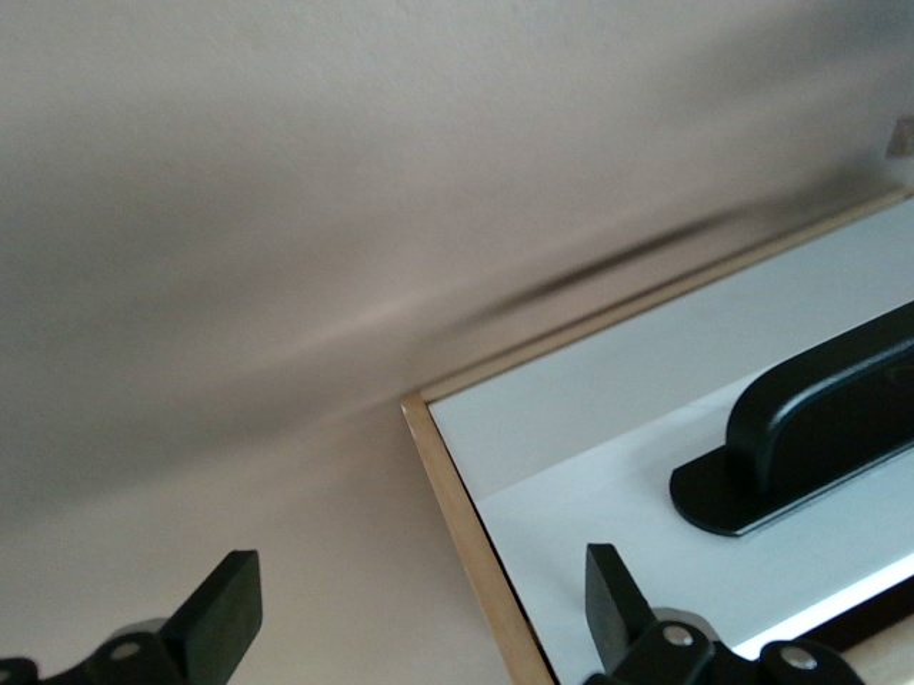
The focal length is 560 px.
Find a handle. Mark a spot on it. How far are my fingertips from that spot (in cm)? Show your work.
Where the fingertips would meet: at (426, 557), depth ≈ 16.4 cm
Handle: at (814, 430), depth ≈ 20.3 cm
Ahead = object depth − fingertip depth = 20.3 − 16.4 = 3.9 cm
Right of the fingertips ≈ 14.1 cm
Down from the fingertips ≈ -3.2 cm
Distance = √(ahead² + right² + down²) = √(3.9² + 14.1² + (-3.2)²) = 15.0 cm
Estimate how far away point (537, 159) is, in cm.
26.7
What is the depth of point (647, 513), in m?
0.21
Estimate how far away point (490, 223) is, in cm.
27.5
